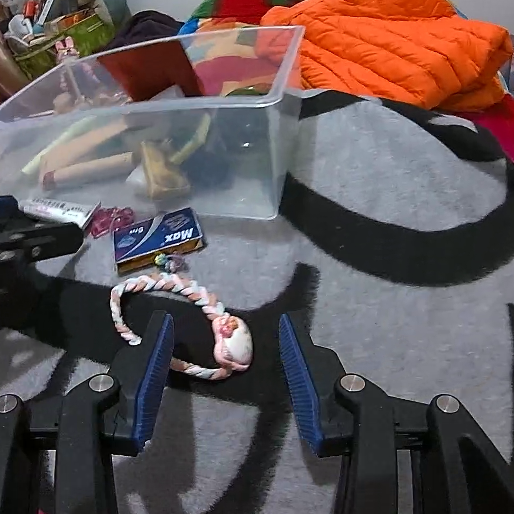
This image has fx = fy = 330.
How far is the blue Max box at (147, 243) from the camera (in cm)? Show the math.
Actual size ≈ 4.8 cm
Endpoints: (114, 254), (200, 227)
Size in pixels = √((200 − 114)² + (254 − 227)²) = 90 px
Depth = focal length × actual size / size in pixels = 330 × 4.8 / 90 = 17.6 cm
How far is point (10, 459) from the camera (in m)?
0.05
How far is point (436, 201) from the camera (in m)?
0.16
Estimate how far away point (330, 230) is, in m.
0.16
